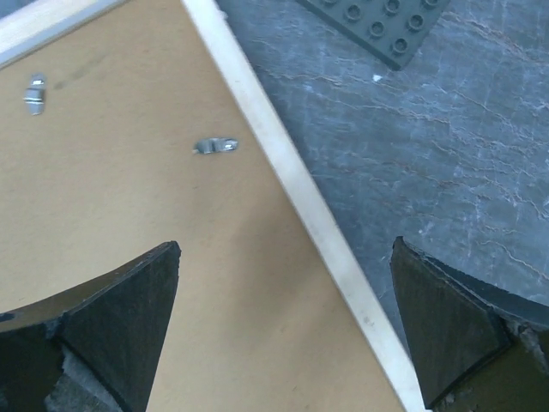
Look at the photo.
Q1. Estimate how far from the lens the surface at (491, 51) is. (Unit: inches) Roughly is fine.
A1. approximately 8 in

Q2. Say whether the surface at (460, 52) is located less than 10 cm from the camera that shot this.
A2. no

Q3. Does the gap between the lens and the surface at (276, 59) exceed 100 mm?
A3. yes

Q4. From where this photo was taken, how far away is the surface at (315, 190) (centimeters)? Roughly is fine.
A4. approximately 21 cm

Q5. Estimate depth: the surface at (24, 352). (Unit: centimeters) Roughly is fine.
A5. approximately 6 cm

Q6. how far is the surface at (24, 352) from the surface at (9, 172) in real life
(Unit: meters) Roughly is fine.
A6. approximately 0.19 m

